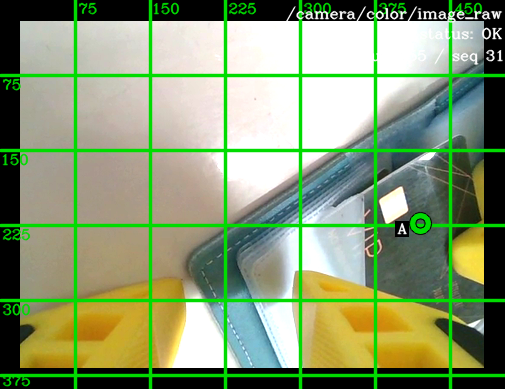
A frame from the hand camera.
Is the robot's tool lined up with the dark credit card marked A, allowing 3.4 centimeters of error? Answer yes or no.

No.

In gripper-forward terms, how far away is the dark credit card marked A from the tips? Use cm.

2.2 centimeters or so.

